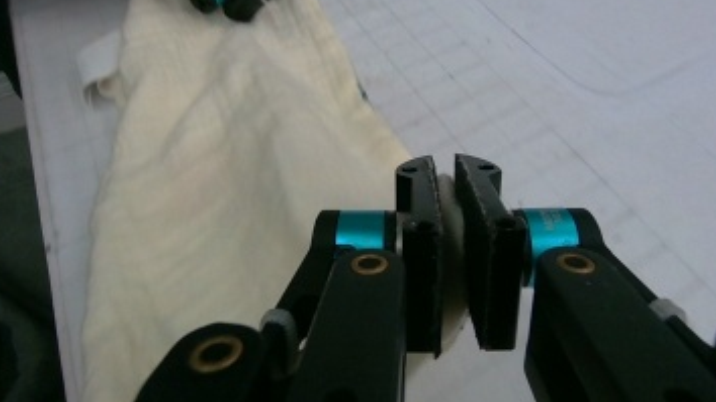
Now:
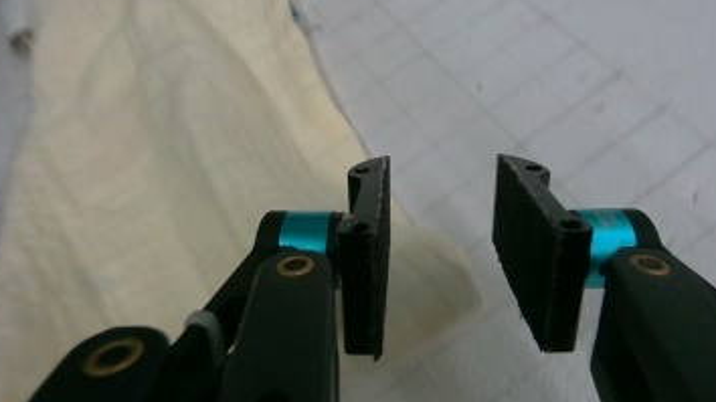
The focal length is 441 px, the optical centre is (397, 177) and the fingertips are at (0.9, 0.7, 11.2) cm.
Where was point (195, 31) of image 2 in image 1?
[278, 94]
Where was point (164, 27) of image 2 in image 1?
[252, 92]
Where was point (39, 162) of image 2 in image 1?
[119, 205]
